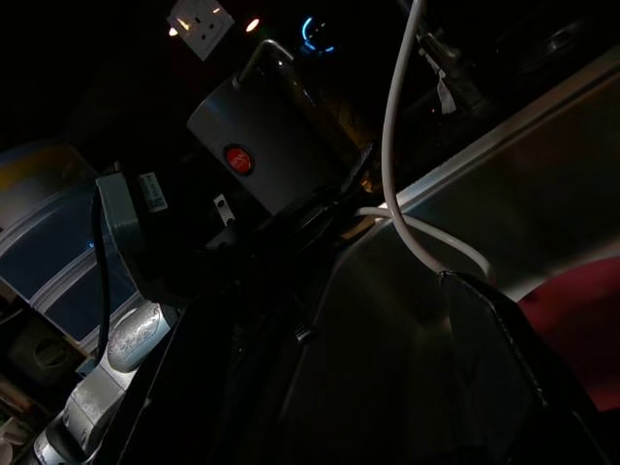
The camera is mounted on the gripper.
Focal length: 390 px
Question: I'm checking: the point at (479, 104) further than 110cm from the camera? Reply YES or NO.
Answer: NO

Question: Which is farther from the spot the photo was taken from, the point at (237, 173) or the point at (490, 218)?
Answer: point at (237, 173)

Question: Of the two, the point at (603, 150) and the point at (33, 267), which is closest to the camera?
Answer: point at (603, 150)

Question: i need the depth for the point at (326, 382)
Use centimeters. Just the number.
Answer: 38.2

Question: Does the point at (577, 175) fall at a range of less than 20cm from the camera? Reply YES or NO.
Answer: NO

